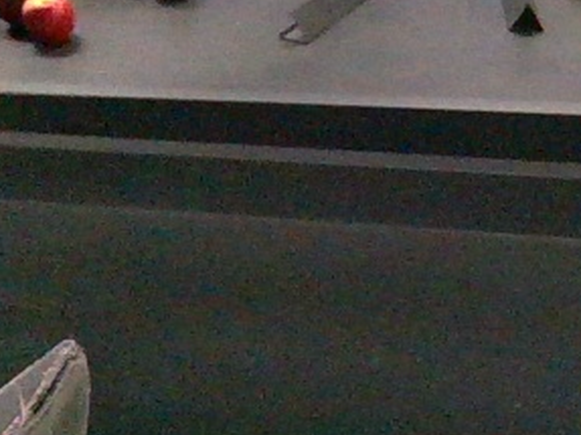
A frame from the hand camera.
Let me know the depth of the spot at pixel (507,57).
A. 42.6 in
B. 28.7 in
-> A
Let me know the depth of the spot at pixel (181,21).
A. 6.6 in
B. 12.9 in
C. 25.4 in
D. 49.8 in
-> D
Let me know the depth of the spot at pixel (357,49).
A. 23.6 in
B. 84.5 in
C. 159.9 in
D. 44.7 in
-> D
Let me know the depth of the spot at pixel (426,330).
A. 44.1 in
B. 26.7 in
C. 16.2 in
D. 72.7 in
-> B
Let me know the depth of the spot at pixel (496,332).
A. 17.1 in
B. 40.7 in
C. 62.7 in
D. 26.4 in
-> D
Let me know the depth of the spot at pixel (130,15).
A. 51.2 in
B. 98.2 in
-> A
